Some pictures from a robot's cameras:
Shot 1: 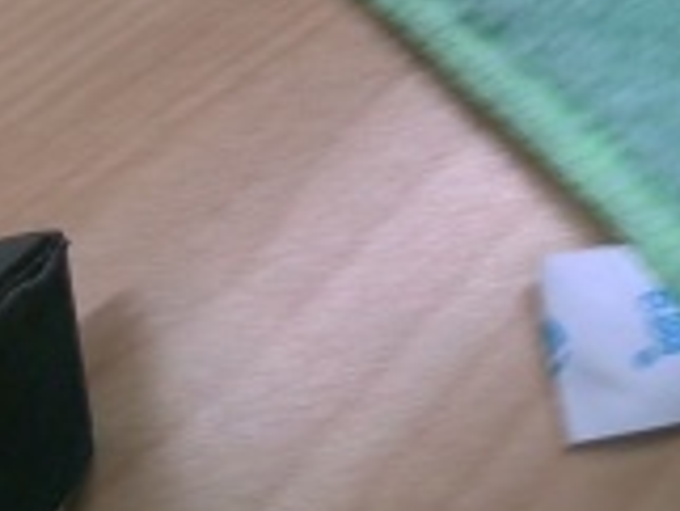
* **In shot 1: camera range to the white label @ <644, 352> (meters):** 0.100
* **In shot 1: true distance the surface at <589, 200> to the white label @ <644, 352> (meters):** 0.019
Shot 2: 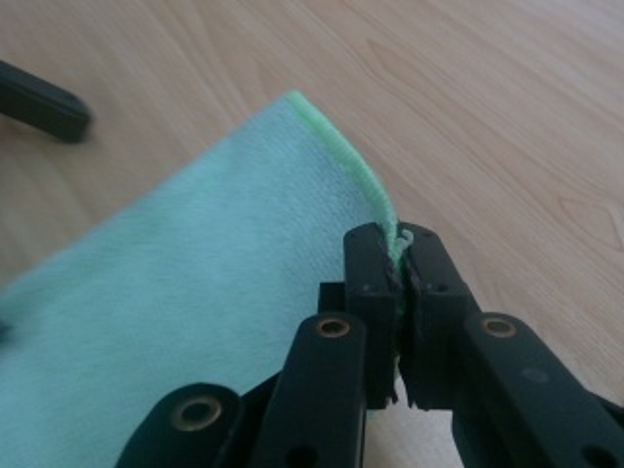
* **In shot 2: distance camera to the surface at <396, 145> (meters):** 0.189
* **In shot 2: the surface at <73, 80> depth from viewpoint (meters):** 0.223
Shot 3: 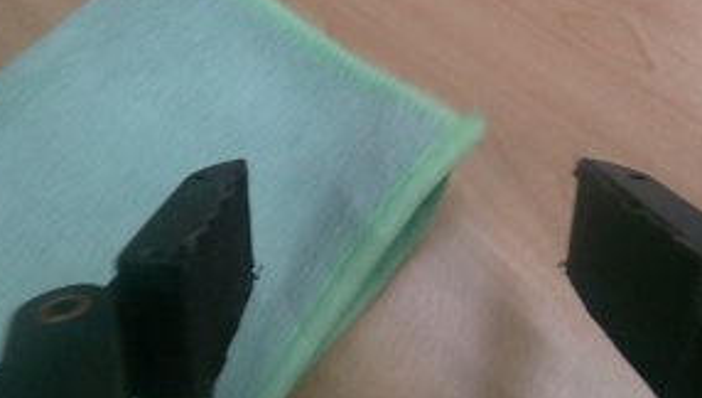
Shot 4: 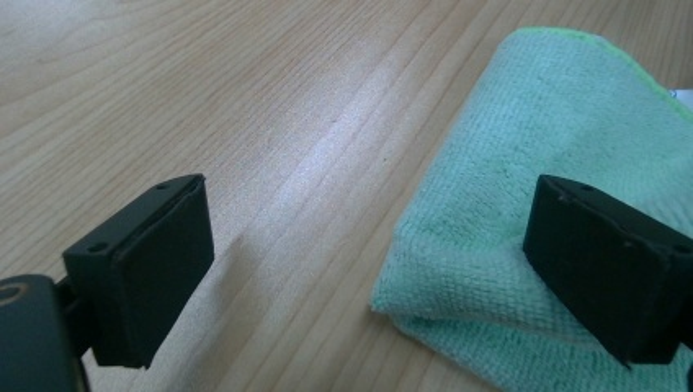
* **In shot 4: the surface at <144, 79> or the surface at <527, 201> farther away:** surface at <144, 79>
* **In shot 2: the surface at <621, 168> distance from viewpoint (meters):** 0.174
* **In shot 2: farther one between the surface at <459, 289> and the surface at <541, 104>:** surface at <541, 104>
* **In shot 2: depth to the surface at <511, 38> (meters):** 0.215
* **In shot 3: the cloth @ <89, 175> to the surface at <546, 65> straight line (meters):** 0.136
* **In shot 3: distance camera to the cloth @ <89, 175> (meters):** 0.149
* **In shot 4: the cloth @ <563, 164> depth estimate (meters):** 0.106
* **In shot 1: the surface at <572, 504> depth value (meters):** 0.095
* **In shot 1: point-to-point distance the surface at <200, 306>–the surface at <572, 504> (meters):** 0.047
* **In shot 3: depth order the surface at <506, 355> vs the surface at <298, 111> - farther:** surface at <298, 111>
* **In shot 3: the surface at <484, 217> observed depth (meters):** 0.140
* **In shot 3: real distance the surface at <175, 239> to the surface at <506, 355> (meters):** 0.088
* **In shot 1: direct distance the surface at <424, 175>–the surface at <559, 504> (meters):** 0.041
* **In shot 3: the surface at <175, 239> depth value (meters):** 0.070
